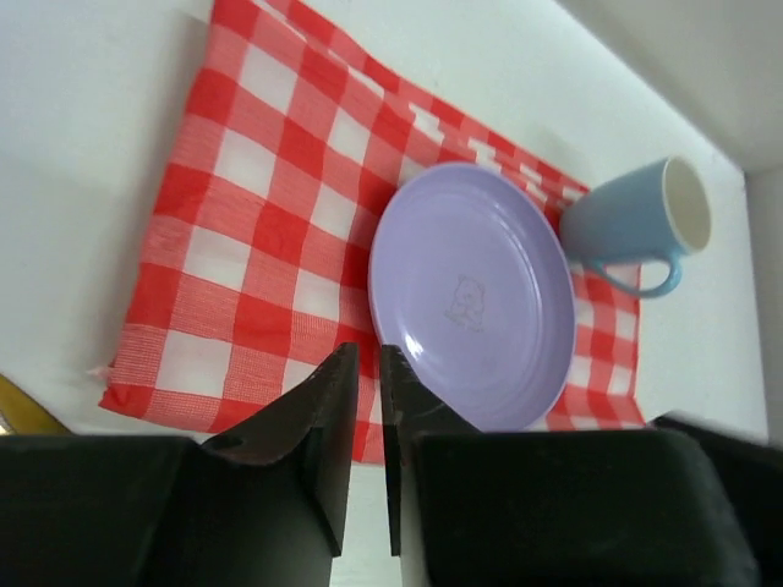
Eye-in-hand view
State whether the checkered cloth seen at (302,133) appears left or right of the gripper. left
you're the gripper. is the blue mug less than 6 in from your fingertips? True or false? false
By how much, and which way, is the lilac plate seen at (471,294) off to the side of the gripper? 2.5 in to the right
